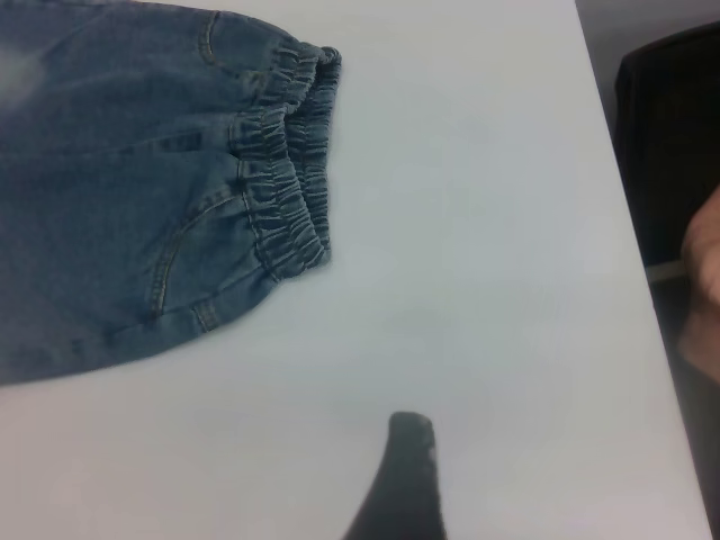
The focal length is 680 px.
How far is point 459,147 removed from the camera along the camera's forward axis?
56.3 centimetres

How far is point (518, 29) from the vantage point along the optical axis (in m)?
0.635

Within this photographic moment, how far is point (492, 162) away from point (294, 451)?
0.278 meters

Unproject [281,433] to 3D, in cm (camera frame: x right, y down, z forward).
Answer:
(-4.6, 10.2, 44.1)

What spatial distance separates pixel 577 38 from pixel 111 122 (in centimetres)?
41.6

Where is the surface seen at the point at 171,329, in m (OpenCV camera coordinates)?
(-0.127, 0.037, 0.478)

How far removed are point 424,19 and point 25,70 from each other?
36.2cm

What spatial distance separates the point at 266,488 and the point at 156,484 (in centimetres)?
6.8

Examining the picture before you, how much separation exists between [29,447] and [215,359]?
127mm

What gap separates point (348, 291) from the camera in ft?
1.623

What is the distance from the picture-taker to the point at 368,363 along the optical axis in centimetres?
46.4

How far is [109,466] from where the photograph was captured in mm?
435

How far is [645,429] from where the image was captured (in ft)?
1.426

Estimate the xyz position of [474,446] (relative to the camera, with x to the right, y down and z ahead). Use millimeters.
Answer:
(76, 107, 432)

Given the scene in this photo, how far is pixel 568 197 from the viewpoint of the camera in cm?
53.3

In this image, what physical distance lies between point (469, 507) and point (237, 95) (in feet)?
1.223

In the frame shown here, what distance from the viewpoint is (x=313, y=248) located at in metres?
0.509

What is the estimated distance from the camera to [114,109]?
56.8cm
